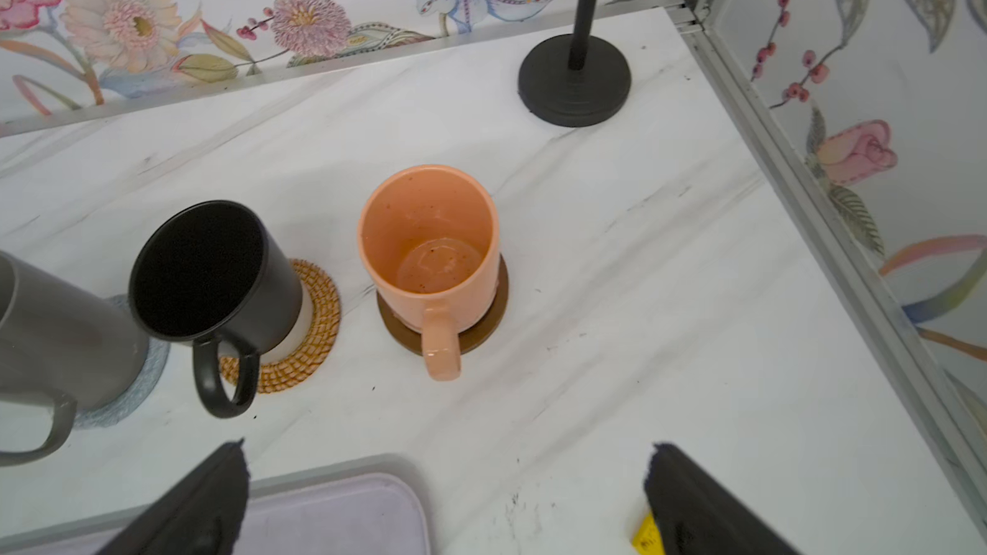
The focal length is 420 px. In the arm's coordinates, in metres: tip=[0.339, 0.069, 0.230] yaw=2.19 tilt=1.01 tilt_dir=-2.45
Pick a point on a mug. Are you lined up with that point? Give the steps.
Mug: at (429, 218)
Going straight down, the gripper lands at: (484, 498)
Error right in the picture ~ -0.033 m
Error up in the picture ~ 0.171 m
Picture right, in the arm's axes = (cos(yaw), sin(yaw)) = (cos(2.19), sin(2.19)) = (-0.580, 0.814)
Picture up, in the arm's axes = (-sin(yaw), cos(yaw)) = (-0.814, -0.580)
Move = error right * picture right + error up * picture up = -0.033 * (-0.580, 0.814) + 0.171 * (-0.814, -0.580) = (-0.120, -0.126) m
Target = tip + move = (0.339, 0.069) + (-0.120, -0.126) = (0.219, -0.057) m
Distance to move = sqrt((-0.120)**2 + (-0.126)**2) = 0.174 m
Lined up (within 0.02 m)? 0.174 >= 0.02, so no
